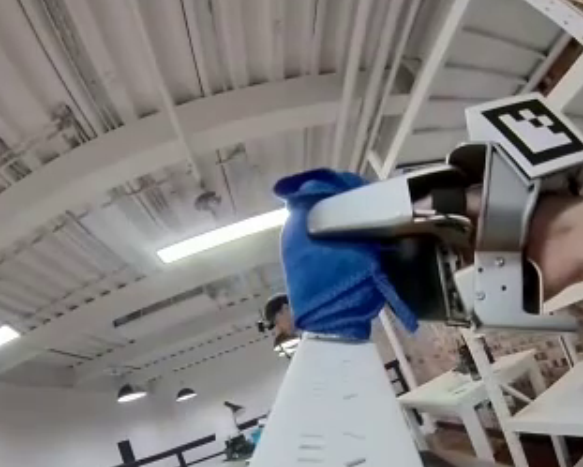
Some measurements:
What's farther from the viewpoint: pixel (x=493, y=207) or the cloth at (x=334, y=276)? the cloth at (x=334, y=276)
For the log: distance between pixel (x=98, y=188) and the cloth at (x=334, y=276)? 2.005 m
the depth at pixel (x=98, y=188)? 1.709 m
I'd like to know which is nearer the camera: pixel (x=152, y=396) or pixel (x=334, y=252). pixel (x=334, y=252)
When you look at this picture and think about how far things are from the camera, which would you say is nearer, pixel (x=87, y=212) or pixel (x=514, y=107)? pixel (x=514, y=107)
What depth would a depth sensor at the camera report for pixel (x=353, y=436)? 0.077 m
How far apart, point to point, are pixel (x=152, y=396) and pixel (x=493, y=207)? 5.209 m
